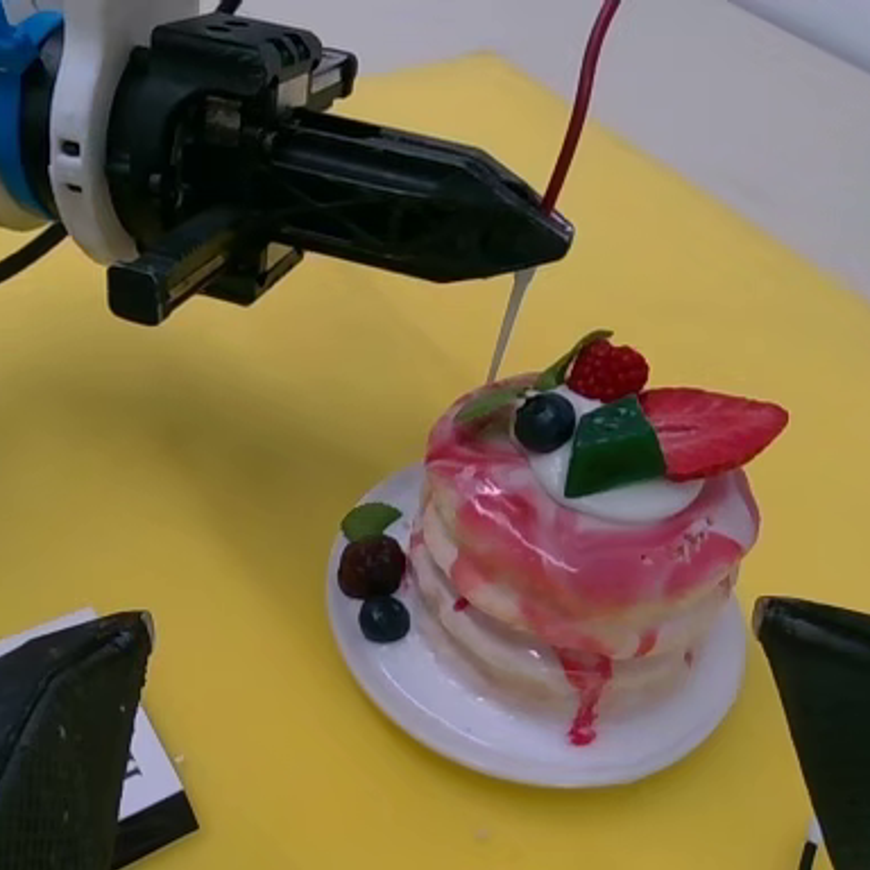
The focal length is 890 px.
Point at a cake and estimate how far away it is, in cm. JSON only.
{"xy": [587, 526], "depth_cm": 20.1}
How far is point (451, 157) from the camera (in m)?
0.205
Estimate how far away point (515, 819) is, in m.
0.229
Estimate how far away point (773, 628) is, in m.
0.100
